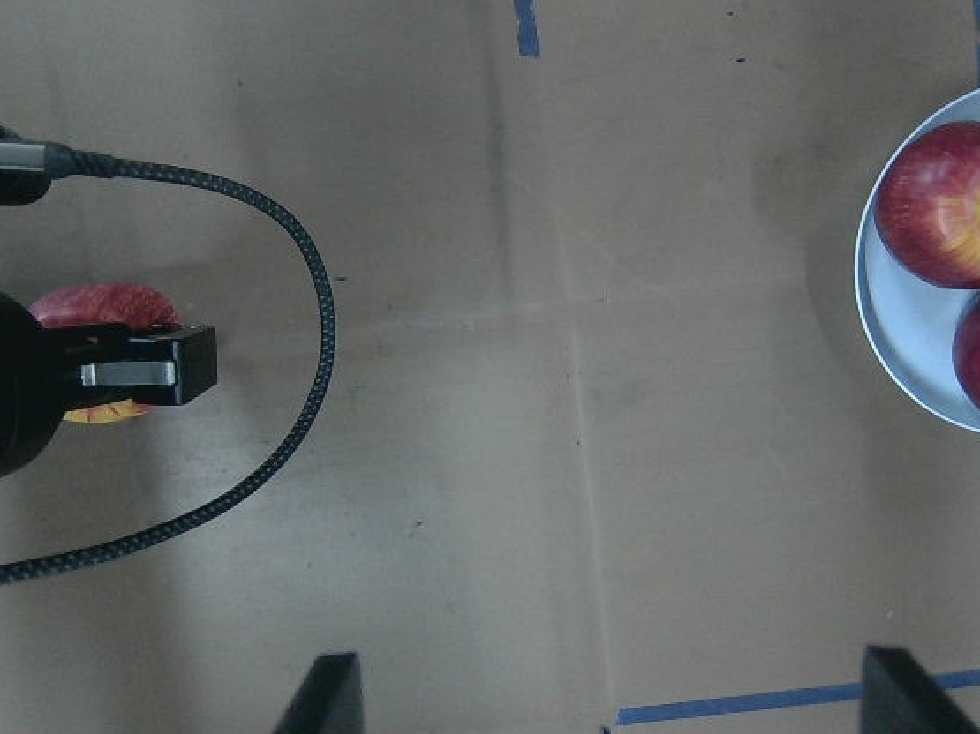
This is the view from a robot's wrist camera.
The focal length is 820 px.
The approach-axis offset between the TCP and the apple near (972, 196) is 215 millimetres.
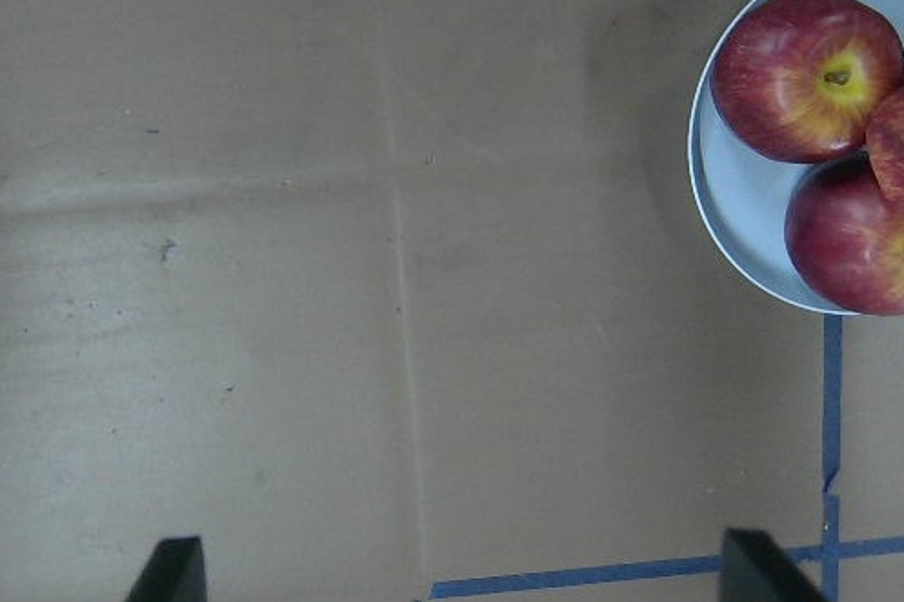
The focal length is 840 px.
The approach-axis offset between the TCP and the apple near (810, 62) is 215 millimetres.
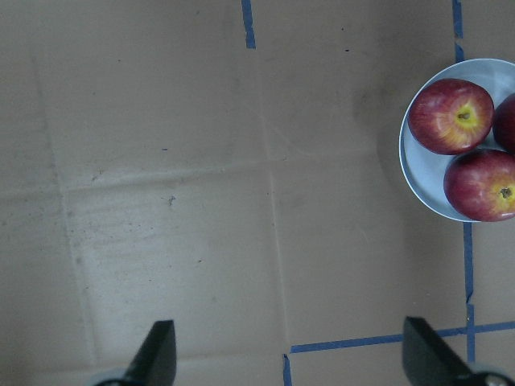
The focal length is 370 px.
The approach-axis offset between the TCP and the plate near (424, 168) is 283 millimetres.
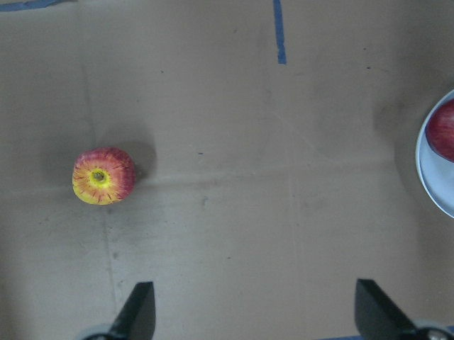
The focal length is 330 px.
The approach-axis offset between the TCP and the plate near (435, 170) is 264 millimetres.
